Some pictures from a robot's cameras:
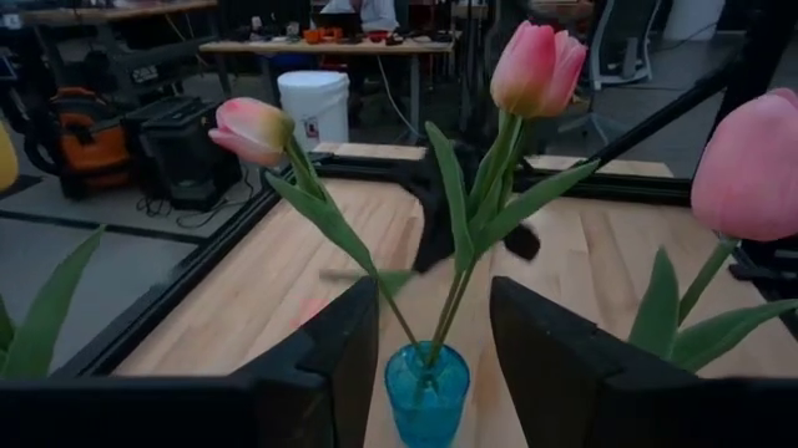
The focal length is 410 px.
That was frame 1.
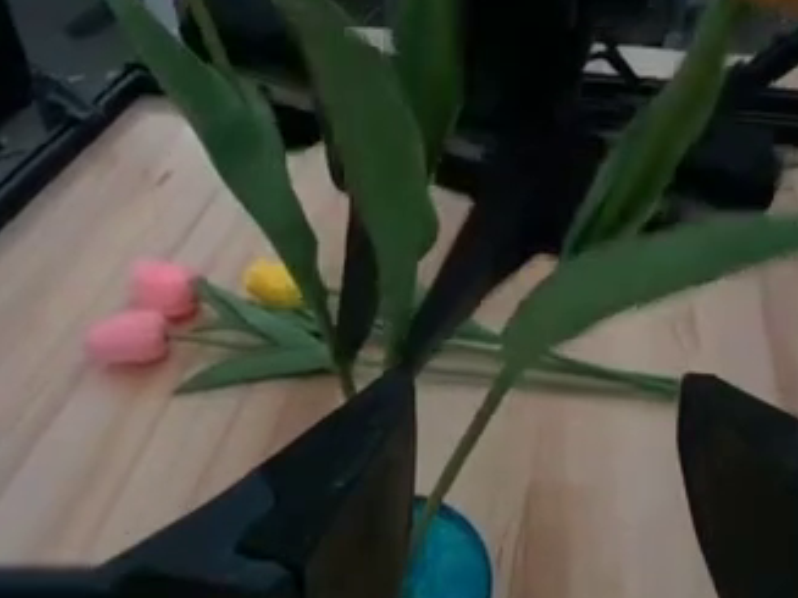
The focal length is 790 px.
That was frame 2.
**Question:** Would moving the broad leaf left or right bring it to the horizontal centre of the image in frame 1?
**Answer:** right

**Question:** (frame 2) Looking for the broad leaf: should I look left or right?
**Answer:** right

